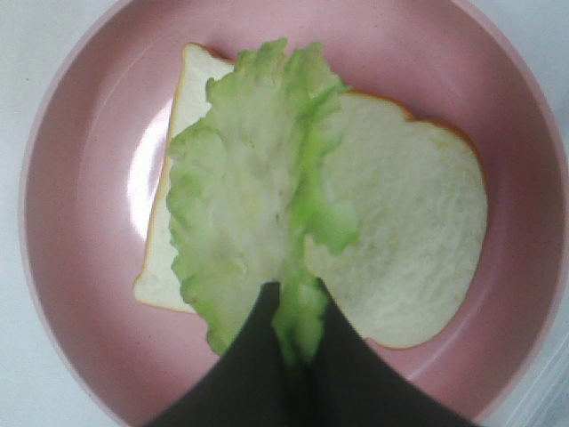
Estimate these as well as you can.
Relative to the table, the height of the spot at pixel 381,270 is 2.5 cm.
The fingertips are 7.9 cm off the table.
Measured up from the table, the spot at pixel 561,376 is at 0.0 cm.
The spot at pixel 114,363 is 2.2 cm above the table.
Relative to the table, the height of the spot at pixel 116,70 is 1.6 cm.
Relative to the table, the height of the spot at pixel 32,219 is 3.2 cm.
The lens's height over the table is 19.4 cm.
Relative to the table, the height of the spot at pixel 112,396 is 3.1 cm.
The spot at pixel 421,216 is 2.4 cm above the table.
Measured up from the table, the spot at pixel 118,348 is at 1.7 cm.
